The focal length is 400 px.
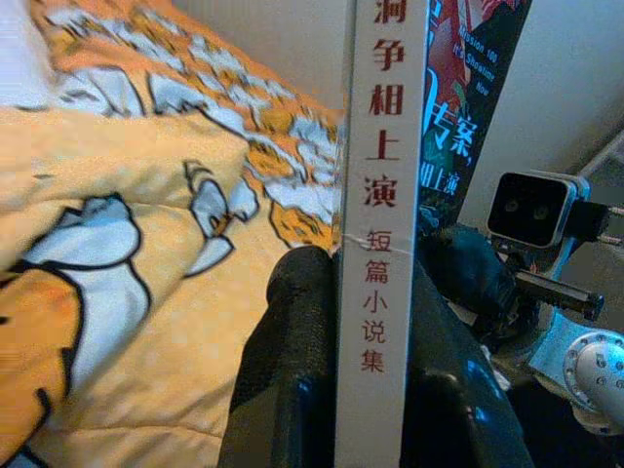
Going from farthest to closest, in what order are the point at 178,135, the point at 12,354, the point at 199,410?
the point at 178,135, the point at 199,410, the point at 12,354

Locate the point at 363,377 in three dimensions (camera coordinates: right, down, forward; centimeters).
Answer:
(0.7, 2.2, 6.0)

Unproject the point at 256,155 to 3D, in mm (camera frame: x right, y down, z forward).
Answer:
(-117, -153, 767)

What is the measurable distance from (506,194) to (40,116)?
49.4 cm

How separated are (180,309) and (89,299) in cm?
8.5

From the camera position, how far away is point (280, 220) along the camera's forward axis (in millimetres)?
605

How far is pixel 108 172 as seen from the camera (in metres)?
0.391

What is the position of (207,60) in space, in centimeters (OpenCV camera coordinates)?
(-29.4, -46.4, 105.3)

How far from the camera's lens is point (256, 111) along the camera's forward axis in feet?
2.942

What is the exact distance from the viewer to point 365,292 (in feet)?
0.199

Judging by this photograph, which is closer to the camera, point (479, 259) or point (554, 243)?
point (479, 259)

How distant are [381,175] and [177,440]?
0.333m

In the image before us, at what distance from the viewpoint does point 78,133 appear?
44.6cm

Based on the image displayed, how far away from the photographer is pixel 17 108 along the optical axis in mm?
449

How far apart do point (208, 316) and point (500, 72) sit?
0.333 meters

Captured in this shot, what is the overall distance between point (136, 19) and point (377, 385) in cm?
119.1

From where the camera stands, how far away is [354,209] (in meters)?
0.061

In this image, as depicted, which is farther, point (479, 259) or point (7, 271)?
point (7, 271)

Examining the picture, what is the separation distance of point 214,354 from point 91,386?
4.04 inches

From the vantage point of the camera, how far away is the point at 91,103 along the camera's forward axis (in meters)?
0.538

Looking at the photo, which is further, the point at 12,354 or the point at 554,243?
the point at 12,354

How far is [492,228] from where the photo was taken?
0.839 ft

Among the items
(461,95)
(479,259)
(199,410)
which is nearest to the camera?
(461,95)
